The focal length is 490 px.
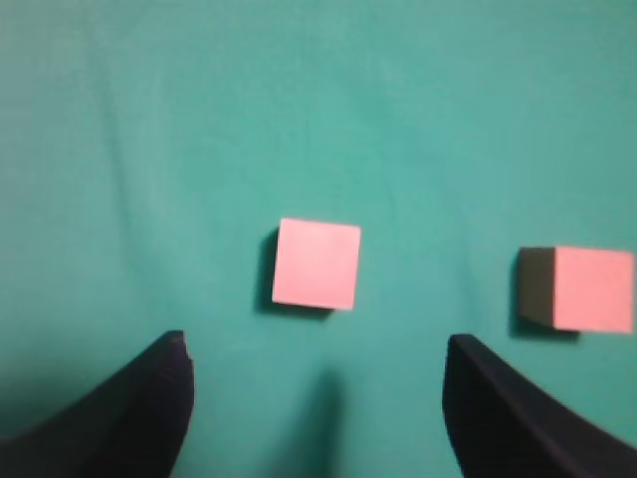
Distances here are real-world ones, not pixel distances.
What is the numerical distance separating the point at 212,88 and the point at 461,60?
4.35 inches

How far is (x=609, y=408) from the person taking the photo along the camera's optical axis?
0.211m

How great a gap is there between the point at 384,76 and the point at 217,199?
9.1cm

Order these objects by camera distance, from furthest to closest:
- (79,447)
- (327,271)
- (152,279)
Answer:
(152,279) > (327,271) > (79,447)

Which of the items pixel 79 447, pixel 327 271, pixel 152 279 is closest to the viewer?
pixel 79 447

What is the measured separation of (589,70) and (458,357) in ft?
0.576

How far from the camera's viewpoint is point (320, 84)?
215 millimetres

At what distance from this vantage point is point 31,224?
203 mm

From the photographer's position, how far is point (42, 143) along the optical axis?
20.7 centimetres

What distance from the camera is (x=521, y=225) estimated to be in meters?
0.213

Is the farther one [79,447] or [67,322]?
[67,322]

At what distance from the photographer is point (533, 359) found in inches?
8.24

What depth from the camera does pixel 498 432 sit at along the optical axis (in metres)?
0.076

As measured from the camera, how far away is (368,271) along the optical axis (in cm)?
20.8

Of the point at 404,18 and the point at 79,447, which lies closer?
the point at 79,447

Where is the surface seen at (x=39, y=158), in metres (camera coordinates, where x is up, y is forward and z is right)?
(0.026, 0.207, -0.118)

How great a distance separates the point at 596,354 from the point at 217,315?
0.162 metres

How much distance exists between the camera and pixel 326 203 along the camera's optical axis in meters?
0.209

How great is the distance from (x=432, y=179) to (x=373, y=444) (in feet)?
0.375

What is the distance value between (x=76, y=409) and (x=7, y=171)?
6.42 inches

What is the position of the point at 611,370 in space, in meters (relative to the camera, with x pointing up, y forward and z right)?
(-0.064, 0.211, 0.125)

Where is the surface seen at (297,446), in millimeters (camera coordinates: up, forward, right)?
(-93, 203, -10)

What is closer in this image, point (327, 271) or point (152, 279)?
point (327, 271)
